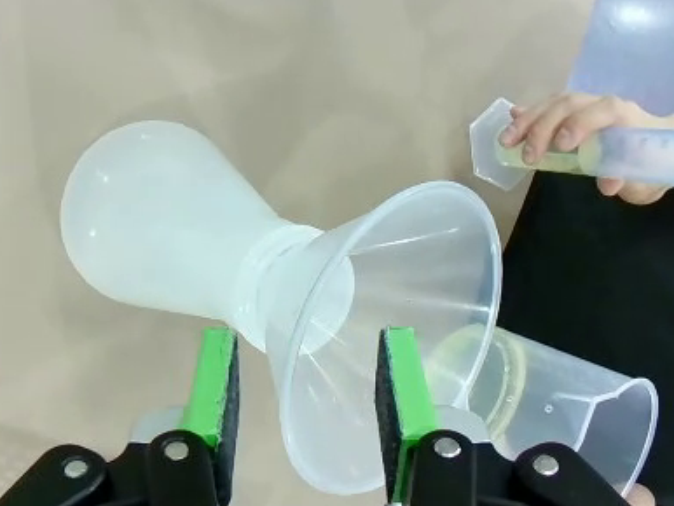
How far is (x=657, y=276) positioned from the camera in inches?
18.76

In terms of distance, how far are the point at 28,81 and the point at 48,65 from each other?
0.01 m

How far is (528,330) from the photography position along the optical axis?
0.55 m

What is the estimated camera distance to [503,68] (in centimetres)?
50.2

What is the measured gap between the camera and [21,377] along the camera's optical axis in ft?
1.07

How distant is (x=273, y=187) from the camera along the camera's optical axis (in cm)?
39.8

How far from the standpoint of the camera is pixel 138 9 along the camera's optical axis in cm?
31.9

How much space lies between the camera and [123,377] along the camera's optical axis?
1.200ft

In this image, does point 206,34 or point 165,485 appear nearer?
point 165,485

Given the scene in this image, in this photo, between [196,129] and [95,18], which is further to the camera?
[196,129]

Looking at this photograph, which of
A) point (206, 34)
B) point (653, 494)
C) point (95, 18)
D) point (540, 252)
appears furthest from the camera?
point (540, 252)

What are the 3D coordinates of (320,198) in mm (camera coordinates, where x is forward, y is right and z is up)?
(421, -11, 37)

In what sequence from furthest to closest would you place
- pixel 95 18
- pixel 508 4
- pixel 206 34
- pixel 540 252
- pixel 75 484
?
pixel 540 252, pixel 508 4, pixel 206 34, pixel 95 18, pixel 75 484

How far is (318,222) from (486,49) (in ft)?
0.67

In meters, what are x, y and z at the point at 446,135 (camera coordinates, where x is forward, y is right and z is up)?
(0.477, 0.085, 0.090)

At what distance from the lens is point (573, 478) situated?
9.9 centimetres

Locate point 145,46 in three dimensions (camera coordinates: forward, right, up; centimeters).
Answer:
(32.7, -10.5, 11.5)

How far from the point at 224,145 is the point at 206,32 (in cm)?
6.9

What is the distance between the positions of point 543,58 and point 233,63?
0.31 metres

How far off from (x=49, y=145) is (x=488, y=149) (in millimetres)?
324

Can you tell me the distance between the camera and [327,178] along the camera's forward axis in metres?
0.42

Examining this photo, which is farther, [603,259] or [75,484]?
[603,259]

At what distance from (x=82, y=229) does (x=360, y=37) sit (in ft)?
0.73
